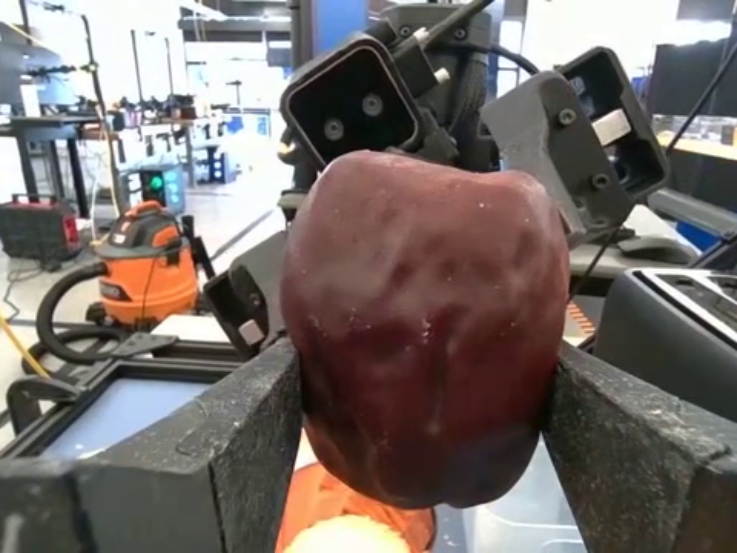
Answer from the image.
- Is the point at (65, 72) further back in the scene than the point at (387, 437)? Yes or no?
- yes
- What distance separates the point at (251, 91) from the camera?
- around 498.0 cm
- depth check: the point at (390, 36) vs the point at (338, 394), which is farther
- the point at (390, 36)
